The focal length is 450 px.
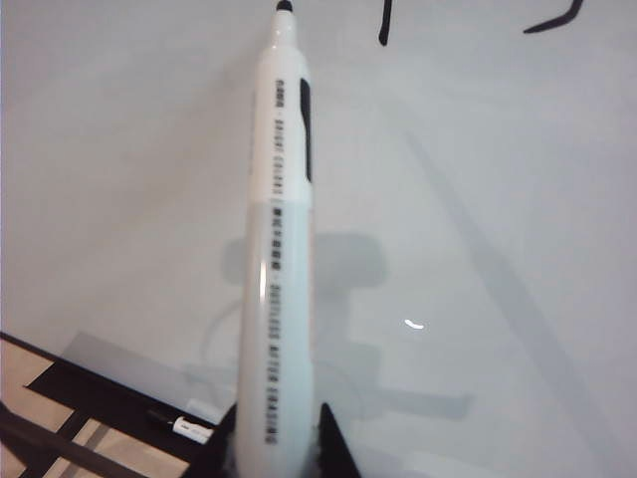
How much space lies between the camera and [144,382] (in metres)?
0.42

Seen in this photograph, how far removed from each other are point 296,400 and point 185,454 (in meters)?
0.39

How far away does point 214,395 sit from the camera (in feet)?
1.26

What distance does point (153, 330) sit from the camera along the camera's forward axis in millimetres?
387

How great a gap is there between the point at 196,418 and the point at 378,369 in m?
0.20

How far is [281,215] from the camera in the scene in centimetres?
9.6

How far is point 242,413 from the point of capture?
83 mm

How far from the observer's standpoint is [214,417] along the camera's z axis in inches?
16.11

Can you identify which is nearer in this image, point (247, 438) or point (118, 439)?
point (247, 438)

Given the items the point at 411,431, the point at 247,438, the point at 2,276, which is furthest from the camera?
the point at 2,276

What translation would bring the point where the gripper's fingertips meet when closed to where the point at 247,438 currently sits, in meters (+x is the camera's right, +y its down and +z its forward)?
(-0.005, -0.001, -0.013)

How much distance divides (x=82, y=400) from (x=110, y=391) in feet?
0.10

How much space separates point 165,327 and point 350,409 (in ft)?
0.57

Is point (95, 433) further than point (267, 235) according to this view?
Yes

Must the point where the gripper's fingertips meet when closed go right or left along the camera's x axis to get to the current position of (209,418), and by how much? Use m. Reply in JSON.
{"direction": "left", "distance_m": 0.096}

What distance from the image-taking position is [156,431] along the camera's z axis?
429mm

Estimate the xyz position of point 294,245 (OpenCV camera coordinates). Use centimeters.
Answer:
(-0.6, 0.2, 9.5)

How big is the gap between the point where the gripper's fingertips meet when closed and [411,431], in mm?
245

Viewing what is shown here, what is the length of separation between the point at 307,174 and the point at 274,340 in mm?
38

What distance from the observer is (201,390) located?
388 mm

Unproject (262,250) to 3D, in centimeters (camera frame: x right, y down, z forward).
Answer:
(-1.3, 0.3, 9.3)

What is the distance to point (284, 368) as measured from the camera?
8.5cm

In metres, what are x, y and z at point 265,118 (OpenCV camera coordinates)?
(-0.013, -0.027, 0.102)

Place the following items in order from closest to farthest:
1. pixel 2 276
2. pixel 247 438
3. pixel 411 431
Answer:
1. pixel 247 438
2. pixel 411 431
3. pixel 2 276

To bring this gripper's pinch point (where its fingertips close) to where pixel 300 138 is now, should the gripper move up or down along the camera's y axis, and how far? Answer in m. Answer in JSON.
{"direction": "up", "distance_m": 0.060}

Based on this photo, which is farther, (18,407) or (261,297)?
(18,407)

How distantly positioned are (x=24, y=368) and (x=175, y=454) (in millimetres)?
191
